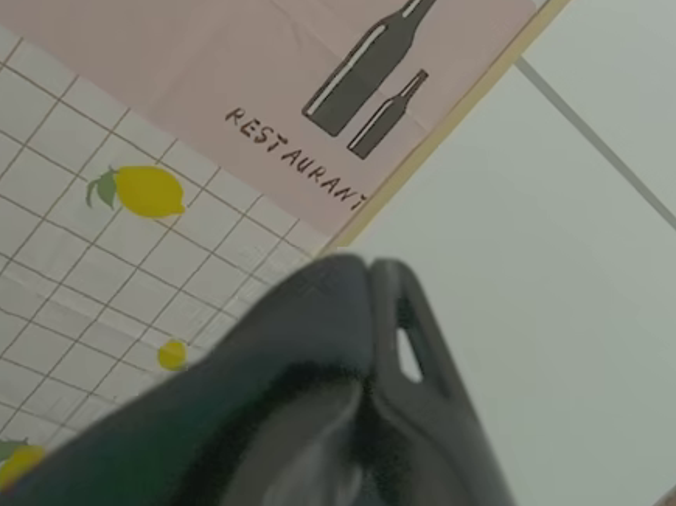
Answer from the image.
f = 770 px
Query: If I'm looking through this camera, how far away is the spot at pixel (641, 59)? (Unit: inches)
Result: 37.9 in
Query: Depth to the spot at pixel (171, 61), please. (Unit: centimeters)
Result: 59.8 cm
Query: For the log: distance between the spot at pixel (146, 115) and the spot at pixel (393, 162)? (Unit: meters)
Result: 0.230 m
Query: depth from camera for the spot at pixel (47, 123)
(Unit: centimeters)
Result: 59.2 cm
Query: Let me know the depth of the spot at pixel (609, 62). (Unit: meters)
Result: 0.949 m
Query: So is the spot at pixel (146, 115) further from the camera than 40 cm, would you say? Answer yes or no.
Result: yes
